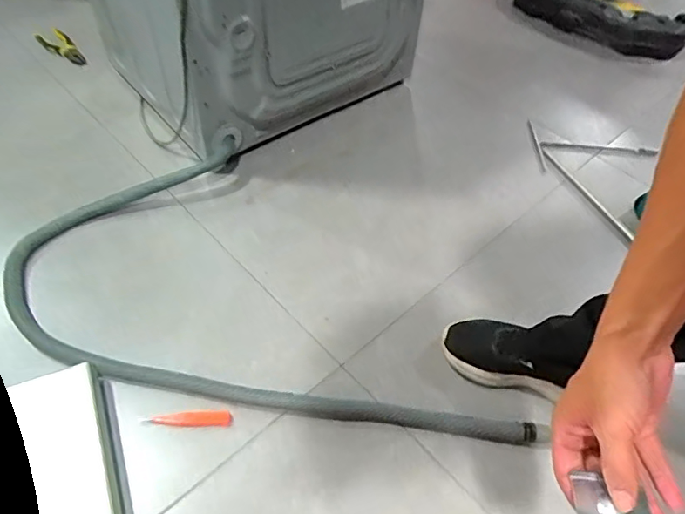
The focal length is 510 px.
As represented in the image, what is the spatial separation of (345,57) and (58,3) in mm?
886

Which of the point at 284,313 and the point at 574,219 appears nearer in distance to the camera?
the point at 284,313

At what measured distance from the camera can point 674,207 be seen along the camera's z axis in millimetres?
306

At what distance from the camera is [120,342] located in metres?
0.778

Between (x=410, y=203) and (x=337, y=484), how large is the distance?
0.584 meters

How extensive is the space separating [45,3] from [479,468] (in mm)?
1567

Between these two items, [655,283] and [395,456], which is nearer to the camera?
[655,283]

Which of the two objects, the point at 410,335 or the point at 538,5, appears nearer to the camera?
the point at 410,335

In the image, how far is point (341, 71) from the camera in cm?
106.1

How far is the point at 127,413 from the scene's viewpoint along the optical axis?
735 mm

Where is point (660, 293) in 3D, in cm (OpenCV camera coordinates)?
(20.5, 2.3, 32.7)

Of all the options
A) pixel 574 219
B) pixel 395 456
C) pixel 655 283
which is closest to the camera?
pixel 655 283

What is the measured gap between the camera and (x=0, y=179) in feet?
3.226

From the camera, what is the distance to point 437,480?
0.688 m

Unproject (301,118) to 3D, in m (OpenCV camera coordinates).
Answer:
(-0.092, -0.307, 1.119)

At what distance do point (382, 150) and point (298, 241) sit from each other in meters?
0.374

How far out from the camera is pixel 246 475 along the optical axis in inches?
26.76

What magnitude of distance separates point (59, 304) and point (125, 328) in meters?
0.119

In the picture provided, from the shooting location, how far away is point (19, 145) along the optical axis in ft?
3.320

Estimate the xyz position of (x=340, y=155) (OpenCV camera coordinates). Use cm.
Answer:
(-0.5, -23.2, 115.7)

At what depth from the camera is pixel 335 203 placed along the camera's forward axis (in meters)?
1.023

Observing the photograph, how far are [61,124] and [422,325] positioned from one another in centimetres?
85.4

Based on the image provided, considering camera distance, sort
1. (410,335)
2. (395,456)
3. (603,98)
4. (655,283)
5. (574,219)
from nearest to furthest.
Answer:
(655,283), (395,456), (410,335), (574,219), (603,98)
